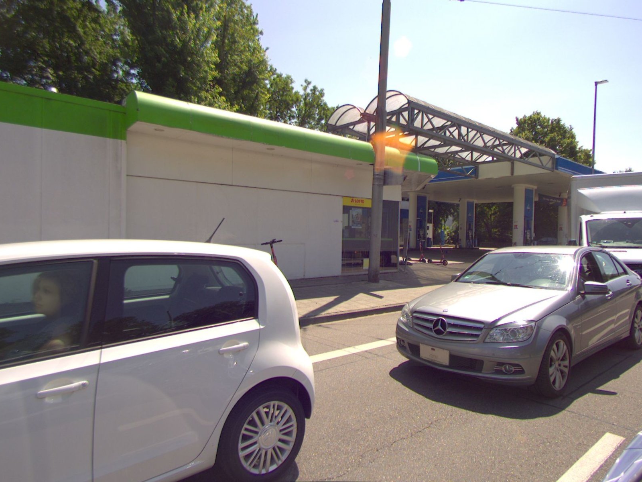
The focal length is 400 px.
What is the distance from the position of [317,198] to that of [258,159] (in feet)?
7.16

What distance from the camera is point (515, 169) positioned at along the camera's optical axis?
878 inches

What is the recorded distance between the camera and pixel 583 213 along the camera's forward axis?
10.9 m

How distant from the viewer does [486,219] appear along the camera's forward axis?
189ft

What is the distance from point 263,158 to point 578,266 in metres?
7.63

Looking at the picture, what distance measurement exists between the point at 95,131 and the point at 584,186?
39.1 ft

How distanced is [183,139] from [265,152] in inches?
84.4

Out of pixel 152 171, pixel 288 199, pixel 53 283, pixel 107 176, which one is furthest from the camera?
pixel 288 199

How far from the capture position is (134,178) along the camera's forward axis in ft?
28.2

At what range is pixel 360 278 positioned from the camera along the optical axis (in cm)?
1204

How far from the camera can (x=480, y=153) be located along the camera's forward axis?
23.3 metres

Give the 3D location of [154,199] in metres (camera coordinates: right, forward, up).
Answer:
(-3.68, 8.90, 0.90)

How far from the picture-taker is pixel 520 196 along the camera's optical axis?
26.0m

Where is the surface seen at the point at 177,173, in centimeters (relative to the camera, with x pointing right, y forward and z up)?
(-326, 913, 148)

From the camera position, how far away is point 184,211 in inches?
366

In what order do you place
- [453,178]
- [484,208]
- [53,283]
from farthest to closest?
[484,208]
[453,178]
[53,283]

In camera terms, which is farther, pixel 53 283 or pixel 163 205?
pixel 163 205

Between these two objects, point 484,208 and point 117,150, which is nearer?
point 117,150

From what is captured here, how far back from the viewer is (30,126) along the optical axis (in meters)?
7.30

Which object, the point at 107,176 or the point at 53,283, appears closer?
the point at 53,283

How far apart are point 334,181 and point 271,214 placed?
7.77ft

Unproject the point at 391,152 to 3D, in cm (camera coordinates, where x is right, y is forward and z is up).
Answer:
(211, 1187, 257)

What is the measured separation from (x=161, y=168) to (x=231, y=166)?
171cm
